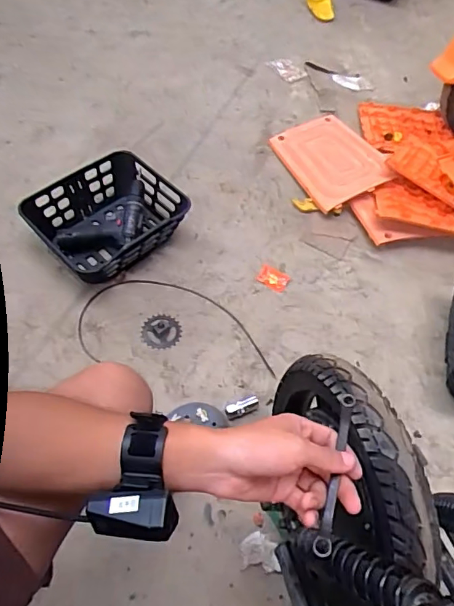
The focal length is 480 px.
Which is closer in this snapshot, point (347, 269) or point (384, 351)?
point (384, 351)

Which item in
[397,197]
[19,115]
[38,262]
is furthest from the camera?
[19,115]

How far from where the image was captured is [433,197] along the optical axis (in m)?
1.305

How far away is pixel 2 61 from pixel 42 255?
35.31 inches

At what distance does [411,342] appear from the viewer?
3.710 feet

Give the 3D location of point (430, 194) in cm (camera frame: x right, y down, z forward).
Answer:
(54.9, -29.1, 130.4)

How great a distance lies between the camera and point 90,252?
45.72 inches

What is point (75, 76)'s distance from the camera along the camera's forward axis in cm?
159.9

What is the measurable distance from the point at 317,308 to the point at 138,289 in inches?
16.66

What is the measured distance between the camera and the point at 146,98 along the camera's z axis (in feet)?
5.189

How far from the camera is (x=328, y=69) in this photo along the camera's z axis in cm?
170.3

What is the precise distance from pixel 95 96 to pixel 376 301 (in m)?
1.094

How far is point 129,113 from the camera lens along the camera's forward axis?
60.72 inches

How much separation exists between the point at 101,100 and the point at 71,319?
84.7 cm

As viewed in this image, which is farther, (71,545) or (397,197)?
(397,197)

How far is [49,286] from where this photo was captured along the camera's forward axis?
1111 millimetres

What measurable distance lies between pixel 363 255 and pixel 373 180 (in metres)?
0.226

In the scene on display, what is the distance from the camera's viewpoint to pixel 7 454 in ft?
1.363

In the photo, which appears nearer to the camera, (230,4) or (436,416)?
(436,416)

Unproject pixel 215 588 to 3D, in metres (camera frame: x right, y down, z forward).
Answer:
(-0.019, 0.478, 0.811)

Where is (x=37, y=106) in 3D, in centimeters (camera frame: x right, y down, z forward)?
(-58.8, -60.9, 149.7)

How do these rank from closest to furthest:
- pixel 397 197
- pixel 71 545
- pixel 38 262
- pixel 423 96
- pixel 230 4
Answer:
pixel 71 545 < pixel 38 262 < pixel 397 197 < pixel 423 96 < pixel 230 4

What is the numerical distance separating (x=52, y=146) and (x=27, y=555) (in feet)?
3.828
